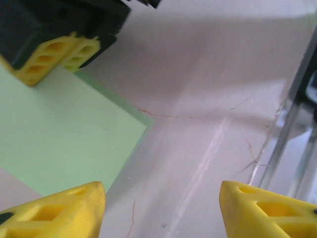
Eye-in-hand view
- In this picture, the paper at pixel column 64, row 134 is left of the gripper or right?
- Left, as far as I can tell.
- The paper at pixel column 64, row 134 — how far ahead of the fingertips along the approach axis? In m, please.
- Around 0.049 metres to go.
